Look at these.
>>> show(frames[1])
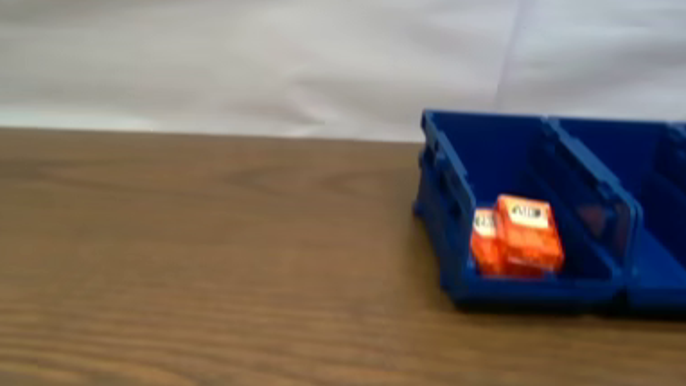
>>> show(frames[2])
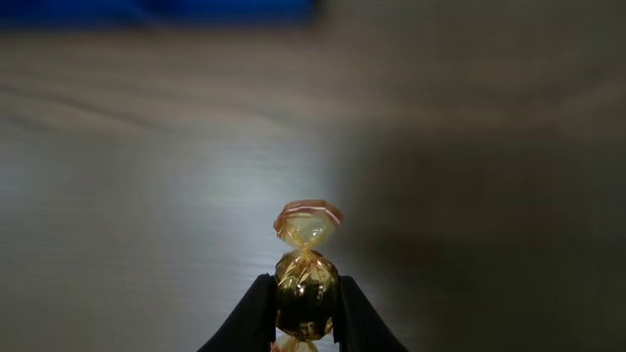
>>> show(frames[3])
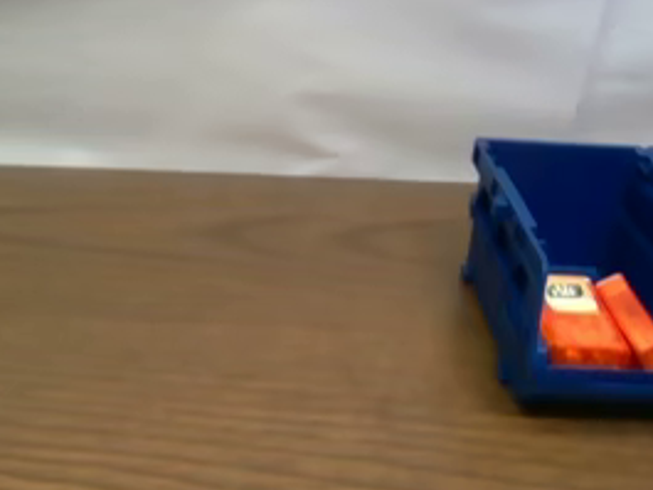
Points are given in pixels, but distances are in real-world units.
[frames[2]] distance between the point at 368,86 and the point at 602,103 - 13 centimetres
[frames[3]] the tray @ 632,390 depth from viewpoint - 38 centimetres
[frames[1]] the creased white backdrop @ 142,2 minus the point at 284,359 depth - 18 centimetres
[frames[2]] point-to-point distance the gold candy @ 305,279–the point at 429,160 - 12 centimetres
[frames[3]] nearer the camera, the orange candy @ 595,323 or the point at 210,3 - the orange candy @ 595,323
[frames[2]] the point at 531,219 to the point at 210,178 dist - 19 centimetres
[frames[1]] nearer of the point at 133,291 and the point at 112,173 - the point at 133,291
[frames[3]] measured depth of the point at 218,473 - 33 centimetres
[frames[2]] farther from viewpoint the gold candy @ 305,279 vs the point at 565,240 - the point at 565,240
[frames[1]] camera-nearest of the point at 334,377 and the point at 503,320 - the point at 334,377
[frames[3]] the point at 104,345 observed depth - 41 centimetres
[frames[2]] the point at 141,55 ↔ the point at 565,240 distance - 27 centimetres
